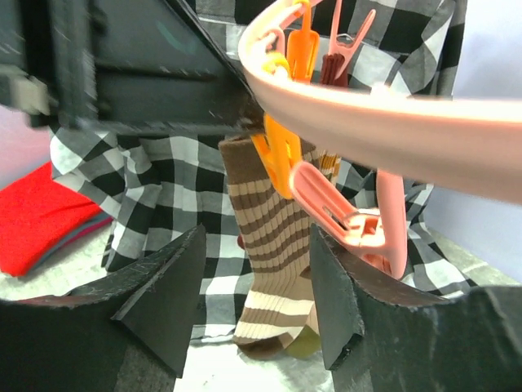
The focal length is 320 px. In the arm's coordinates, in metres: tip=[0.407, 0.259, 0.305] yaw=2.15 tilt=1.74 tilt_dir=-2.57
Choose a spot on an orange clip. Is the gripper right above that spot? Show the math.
Orange clip: at (278, 149)
Spot straight below the gripper: below the picture
Error right in the picture ≈ 0.013 m
Error up in the picture ≈ 0.025 m
Picture right, in the arm's axes = (cos(yaw), sin(yaw)) = (cos(2.15), sin(2.15)) = (-0.547, 0.837)
Picture up, in the arm's axes = (-sin(yaw), cos(yaw)) = (-0.837, -0.547)
Move = error right × picture right + error up × picture up = 0.013 × (-0.547, 0.837) + 0.025 × (-0.837, -0.547) = (-0.028, -0.003) m
New position = tip + move = (0.407, 0.259) + (-0.028, -0.003) = (0.379, 0.256) m
Distance to move = √((-0.028)² + (-0.003)²) = 0.028 m
Lined up (within 0.02 m)? 0.028 ≥ 0.02, so no
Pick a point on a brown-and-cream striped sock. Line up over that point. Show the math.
Brown-and-cream striped sock: at (283, 293)
Spot straight below the gripper: below the picture
Error right in the picture ≈ 0.006 m
Error up in the picture ≈ 0.087 m
Picture right, in the arm's axes = (cos(yaw), sin(yaw)) = (cos(2.15), sin(2.15)) = (-0.547, 0.837)
Picture up, in the arm's axes = (-sin(yaw), cos(yaw)) = (-0.837, -0.547)
Move = error right × picture right + error up × picture up = 0.006 × (-0.547, 0.837) + 0.087 × (-0.837, -0.547) = (-0.076, -0.043) m
New position = tip + move = (0.407, 0.259) + (-0.076, -0.043) = (0.331, 0.216) m
Distance to move = √((-0.076)² + (-0.043)²) = 0.087 m
Lined up before moving (within 0.02 m)? 0.087 ≥ 0.02, so no
